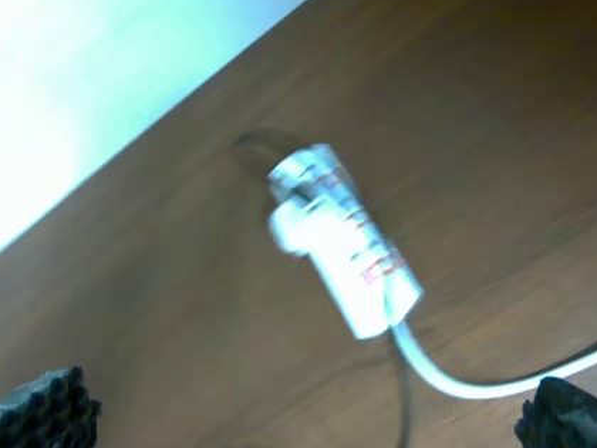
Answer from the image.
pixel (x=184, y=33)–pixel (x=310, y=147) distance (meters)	0.21
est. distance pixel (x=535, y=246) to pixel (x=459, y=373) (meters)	0.13
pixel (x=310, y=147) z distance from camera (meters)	0.50
